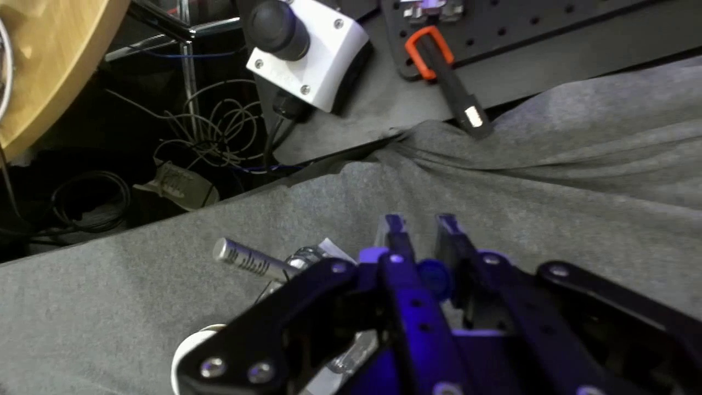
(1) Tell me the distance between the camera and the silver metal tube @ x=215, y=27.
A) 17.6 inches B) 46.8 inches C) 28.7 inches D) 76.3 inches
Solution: B
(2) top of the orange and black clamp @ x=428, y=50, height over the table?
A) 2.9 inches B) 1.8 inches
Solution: B
